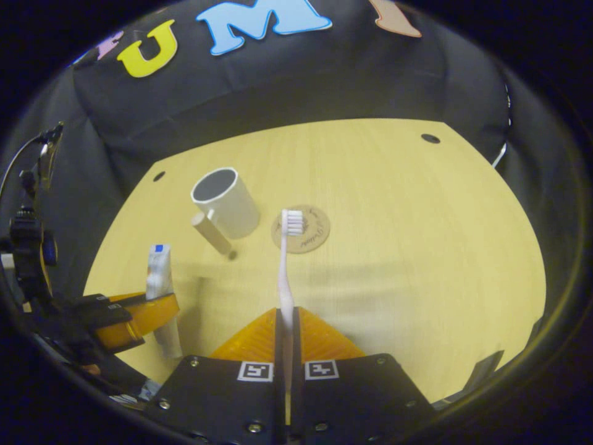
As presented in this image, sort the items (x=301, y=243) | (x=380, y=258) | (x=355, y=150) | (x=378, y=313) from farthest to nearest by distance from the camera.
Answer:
(x=355, y=150) → (x=301, y=243) → (x=380, y=258) → (x=378, y=313)

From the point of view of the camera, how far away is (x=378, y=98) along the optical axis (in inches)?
17.71

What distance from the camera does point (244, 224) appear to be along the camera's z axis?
292 mm

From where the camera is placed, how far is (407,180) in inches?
13.05

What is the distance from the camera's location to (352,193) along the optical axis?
33.2cm

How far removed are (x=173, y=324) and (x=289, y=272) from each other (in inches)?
6.54

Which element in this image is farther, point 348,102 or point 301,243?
point 348,102

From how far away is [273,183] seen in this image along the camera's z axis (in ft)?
1.286

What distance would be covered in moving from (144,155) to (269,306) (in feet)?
3.150

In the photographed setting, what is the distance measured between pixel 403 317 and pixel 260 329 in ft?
0.565

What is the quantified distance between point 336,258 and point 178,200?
1.341ft

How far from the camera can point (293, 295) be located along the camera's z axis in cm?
23.0

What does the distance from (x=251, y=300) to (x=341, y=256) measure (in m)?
0.136

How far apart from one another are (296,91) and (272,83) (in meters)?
0.077

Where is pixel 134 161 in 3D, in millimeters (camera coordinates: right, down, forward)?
(-816, -365, 717)

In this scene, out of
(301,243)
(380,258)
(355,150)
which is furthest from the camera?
(355,150)

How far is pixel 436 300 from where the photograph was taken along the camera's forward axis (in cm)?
18.2

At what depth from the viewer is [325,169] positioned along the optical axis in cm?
39.1

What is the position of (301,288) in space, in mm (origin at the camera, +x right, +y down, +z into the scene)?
(7, 93, 235)

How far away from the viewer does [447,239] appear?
0.234 meters

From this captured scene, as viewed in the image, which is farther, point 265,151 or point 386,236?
point 265,151

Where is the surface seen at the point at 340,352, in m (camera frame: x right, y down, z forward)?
(0.024, 0.076, 0.080)
